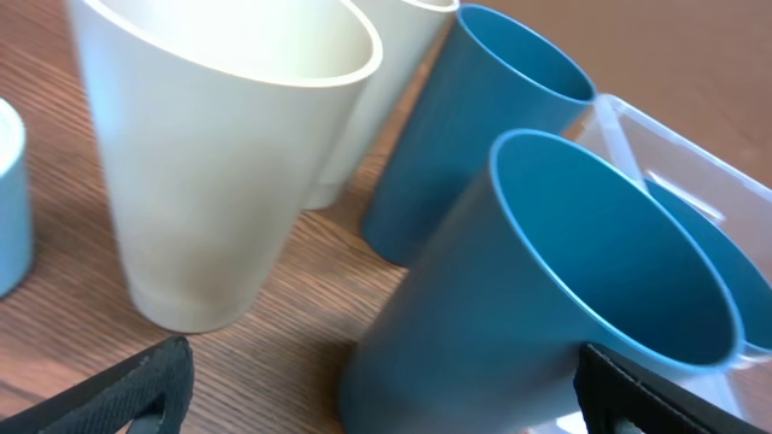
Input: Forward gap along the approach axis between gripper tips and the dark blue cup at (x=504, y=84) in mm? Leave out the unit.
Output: 130
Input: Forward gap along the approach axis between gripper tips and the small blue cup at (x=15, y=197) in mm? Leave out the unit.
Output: 71
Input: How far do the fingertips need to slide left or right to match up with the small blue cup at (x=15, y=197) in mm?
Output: 147 to the left
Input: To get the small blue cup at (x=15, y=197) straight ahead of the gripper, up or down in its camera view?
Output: up
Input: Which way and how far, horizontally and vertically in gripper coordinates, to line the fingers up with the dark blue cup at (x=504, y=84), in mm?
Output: 58 to the right, 47 up
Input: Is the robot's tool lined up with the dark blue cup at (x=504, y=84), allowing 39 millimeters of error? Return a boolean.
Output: false
